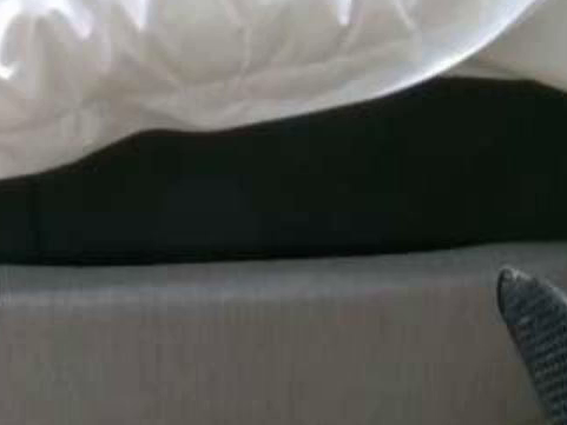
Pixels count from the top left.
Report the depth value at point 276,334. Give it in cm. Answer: 48.4
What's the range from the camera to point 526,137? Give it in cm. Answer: 49.2
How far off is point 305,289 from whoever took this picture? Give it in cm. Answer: 47.3
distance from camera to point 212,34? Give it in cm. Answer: 38.8
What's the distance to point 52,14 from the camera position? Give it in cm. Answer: 36.7
